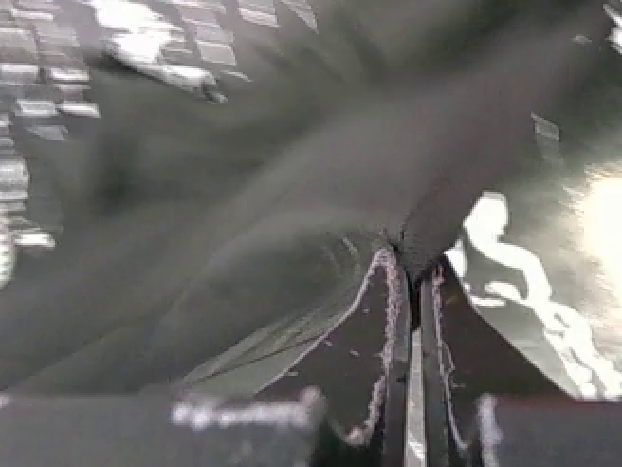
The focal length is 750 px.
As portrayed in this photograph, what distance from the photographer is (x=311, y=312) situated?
0.476 metres

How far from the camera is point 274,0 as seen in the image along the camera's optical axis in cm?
48.2

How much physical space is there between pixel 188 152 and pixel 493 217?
0.819ft

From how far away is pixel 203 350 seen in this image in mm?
595

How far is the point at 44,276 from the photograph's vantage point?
0.747 meters

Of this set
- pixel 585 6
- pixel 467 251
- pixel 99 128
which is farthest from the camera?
pixel 99 128

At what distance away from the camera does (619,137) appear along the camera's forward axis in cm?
34.5

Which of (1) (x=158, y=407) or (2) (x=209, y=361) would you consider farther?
(2) (x=209, y=361)

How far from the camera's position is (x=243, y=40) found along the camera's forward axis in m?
0.509

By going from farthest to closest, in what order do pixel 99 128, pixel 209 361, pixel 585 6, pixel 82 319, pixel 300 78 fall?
pixel 82 319 → pixel 99 128 → pixel 209 361 → pixel 300 78 → pixel 585 6

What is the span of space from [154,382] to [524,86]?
0.420 meters

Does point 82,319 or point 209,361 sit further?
point 82,319

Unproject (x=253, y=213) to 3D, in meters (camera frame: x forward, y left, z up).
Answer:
(0.502, 0.037, 0.014)

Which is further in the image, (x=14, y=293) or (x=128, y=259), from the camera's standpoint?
(x=14, y=293)

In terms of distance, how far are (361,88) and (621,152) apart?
168 mm

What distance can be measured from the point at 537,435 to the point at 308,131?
1.481 feet

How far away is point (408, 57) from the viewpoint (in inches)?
16.63

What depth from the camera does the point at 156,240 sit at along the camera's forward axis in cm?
60.6

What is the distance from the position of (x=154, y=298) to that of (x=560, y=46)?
0.402m

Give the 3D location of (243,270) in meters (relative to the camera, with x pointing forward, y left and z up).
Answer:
(0.522, 0.044, -0.024)

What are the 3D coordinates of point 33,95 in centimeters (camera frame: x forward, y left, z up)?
(70.9, 25.0, 12.6)

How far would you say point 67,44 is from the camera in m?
0.656

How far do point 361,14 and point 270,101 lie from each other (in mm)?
97
